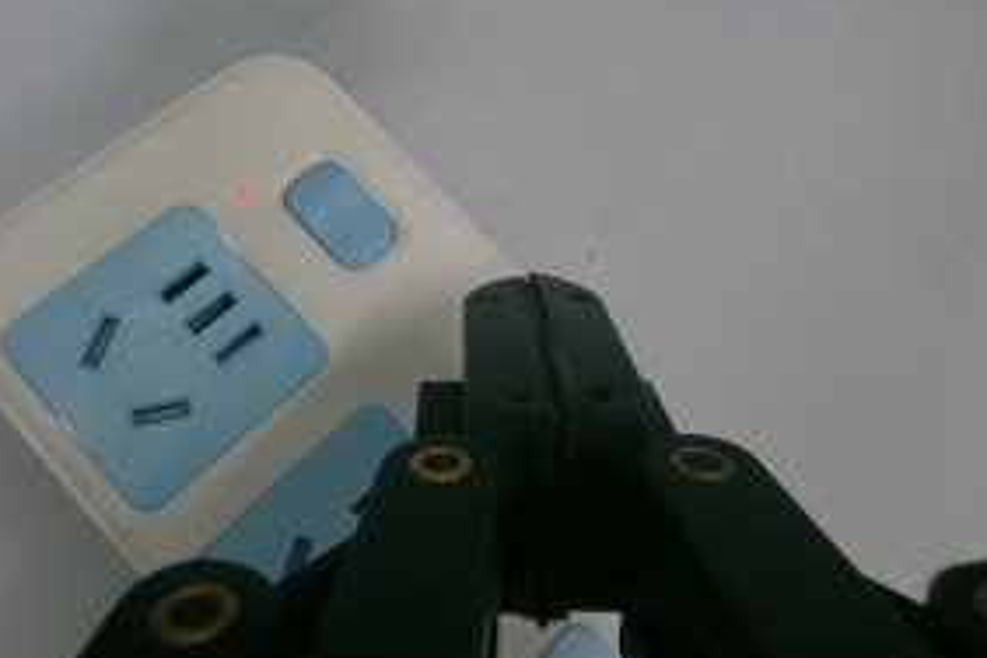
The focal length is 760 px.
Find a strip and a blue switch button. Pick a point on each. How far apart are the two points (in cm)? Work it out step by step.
Strip: pixel (281, 106), depth ~ 12.6 cm
Blue switch button: pixel (337, 211), depth ~ 12.1 cm
Difference across the image ~ 2.1 cm
Depth difference = 12.6 - 12.1 = 0.5 cm
Distance = sqrt(difference across the image**2 + depth difference**2) = sqrt(2.1**2 + 0.5**2) = 2.2 cm
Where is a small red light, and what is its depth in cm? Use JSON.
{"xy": [243, 194], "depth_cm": 11.9}
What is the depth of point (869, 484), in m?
0.150
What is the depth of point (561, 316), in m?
0.092
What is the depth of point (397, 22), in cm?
16.8
